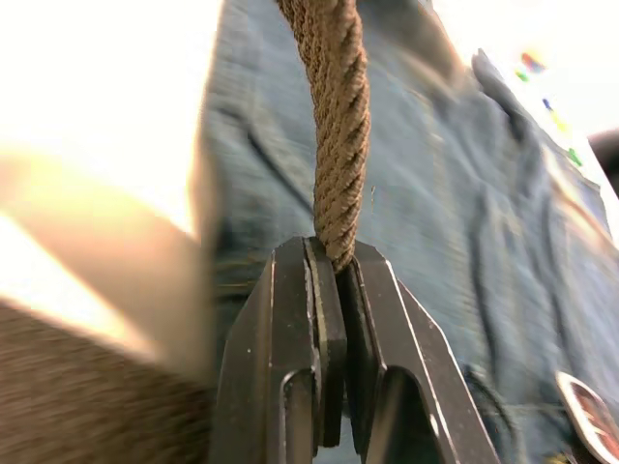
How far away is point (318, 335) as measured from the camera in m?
0.061

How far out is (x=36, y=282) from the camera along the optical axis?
9.4cm

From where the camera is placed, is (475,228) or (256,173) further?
(475,228)

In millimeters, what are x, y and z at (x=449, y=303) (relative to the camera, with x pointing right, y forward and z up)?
(73, 191, -37)

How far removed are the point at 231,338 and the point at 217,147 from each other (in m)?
0.102

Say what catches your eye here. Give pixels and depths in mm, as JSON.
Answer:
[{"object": "braided belt", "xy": [338, 145], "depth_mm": 70}]

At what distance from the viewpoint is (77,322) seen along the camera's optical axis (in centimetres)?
9.5

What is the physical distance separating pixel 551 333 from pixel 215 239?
0.733 feet

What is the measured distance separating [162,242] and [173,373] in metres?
0.040

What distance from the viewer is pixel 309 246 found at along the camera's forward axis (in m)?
0.080

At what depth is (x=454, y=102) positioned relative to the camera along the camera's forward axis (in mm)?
306

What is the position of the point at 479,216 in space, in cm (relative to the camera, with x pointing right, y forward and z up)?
(11.5, 25.0, 0.9)

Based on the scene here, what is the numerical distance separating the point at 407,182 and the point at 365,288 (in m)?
0.161

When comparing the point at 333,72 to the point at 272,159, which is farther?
the point at 272,159

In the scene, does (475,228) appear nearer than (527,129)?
Yes

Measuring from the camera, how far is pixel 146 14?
0.160m

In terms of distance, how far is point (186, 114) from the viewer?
0.149m

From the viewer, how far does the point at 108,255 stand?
108mm
